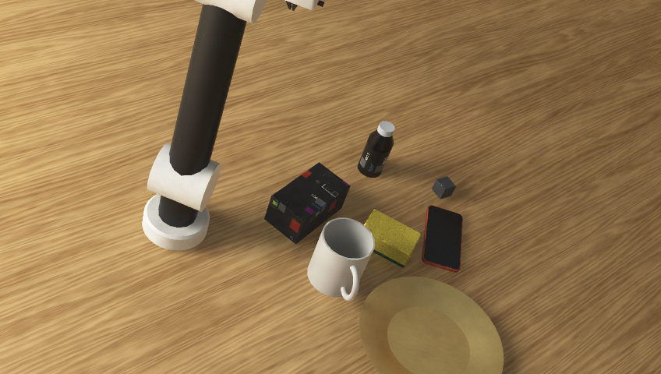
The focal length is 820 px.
Calculate the distance from the phone seen at (443, 239) to the plate seen at (428, 329). Report lengths in m. No need to be exact. Return JSON.
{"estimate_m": 0.2}
Find the depth of the sponge seen at (392, 238). Report lengths in m. No need to be exact. Return JSON.
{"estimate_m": 1.4}
Is the spot at pixel (407, 68) farther from the camera than the box seen at (306, 202), or is it the other way around? Return JSON.
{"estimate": "spot at pixel (407, 68)"}
Of the two, the spot at pixel (207, 102) and the phone seen at (443, 239), which is closest to the camera? Return JSON.
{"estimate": "spot at pixel (207, 102)"}
What depth would a depth sensor at the camera report for the plate seen at (428, 329)? Report lengths in m. No need to be exact. Return JSON.
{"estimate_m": 1.3}
Work out whether the spot at pixel (238, 61) or the spot at pixel (527, 309) is the more distant one. Return JSON.
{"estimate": "spot at pixel (238, 61)"}
